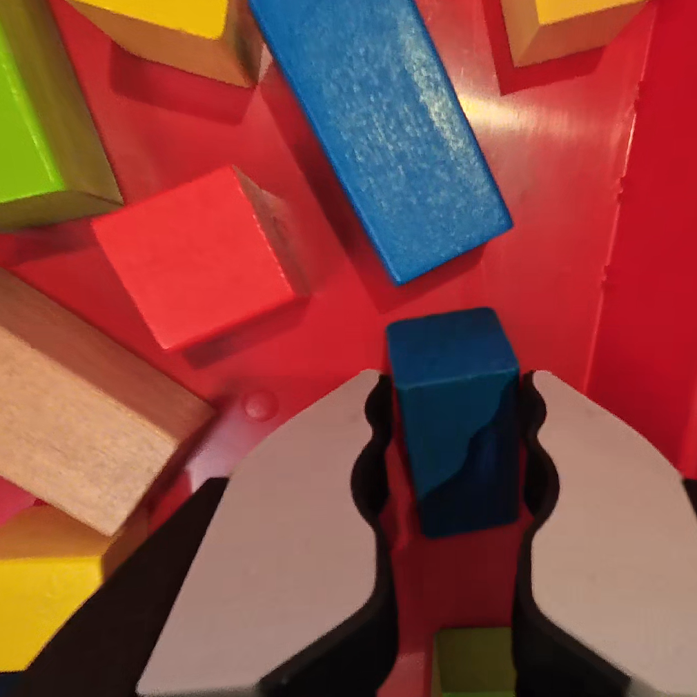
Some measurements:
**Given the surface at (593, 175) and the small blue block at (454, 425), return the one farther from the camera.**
The surface at (593, 175)

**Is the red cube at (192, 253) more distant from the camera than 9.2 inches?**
No

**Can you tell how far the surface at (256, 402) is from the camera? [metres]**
0.161 metres

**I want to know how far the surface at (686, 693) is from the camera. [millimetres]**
51 millimetres

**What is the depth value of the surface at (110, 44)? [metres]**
0.153 metres

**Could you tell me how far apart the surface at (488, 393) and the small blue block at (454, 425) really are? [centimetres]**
1.0 centimetres

